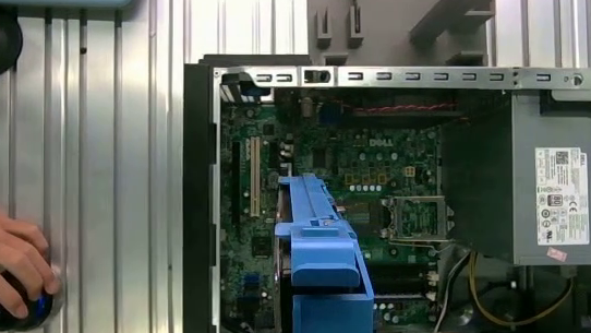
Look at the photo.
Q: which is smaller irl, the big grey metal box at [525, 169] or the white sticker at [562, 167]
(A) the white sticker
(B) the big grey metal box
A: (A) the white sticker
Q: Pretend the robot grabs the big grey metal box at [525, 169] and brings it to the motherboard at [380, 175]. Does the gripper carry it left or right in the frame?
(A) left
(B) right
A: (A) left
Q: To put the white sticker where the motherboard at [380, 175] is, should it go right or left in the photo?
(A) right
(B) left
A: (B) left
